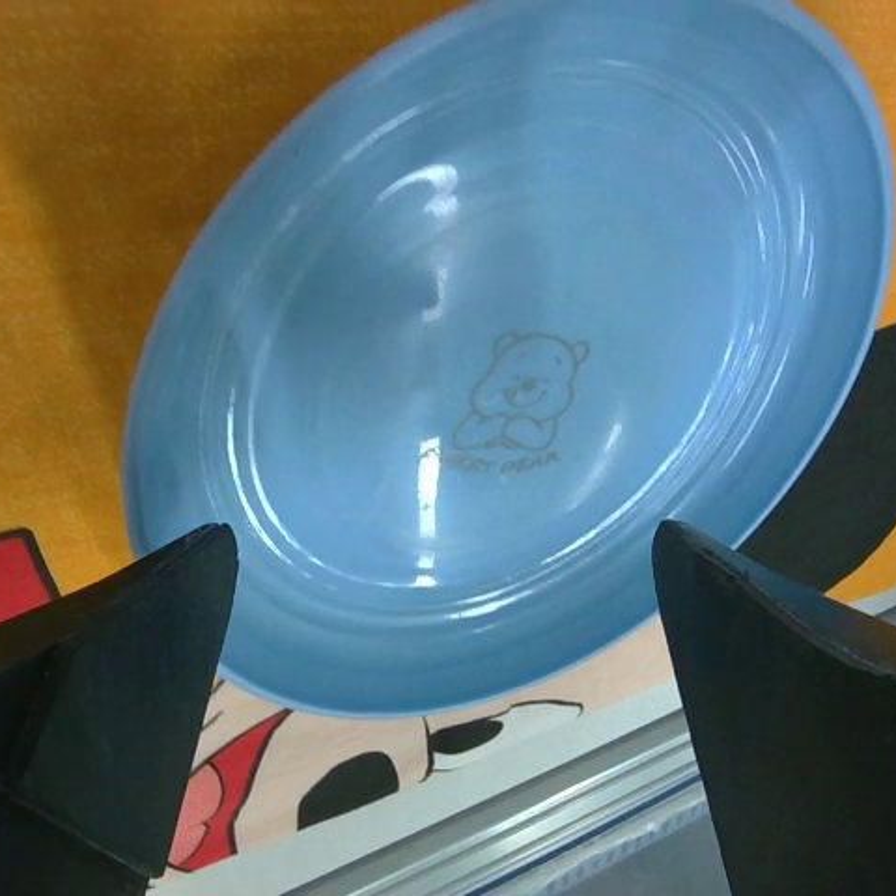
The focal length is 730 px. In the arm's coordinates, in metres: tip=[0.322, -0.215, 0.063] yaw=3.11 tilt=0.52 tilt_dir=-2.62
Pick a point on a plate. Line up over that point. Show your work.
Plate: pixel (536, 299)
Going straight down, the gripper lands at: (368, 440)
Gap right in the picture: about 0.044 m
Gap up in the picture: about 0.029 m
Picture right, in the arm's axes = (cos(yaw), sin(yaw)) = (cos(3.11), sin(3.11)) = (-1.000, 0.032)
Picture up, in the arm's axes = (-sin(yaw), cos(yaw)) = (-0.032, -1.000)
Move = gap right * picture right + gap up * picture up = 0.044 * (-1.000, 0.032) + 0.029 * (-0.032, -1.000) = (-0.045, -0.028) m
New position = tip + move = (0.322, -0.215) + (-0.045, -0.028) = (0.277, -0.243) m
Length of the move = sqrt((-0.045)^2 + (-0.028)^2) = 0.053 m
Lined up before the move (within 0.02 m)? 0.053 >= 0.02, so no
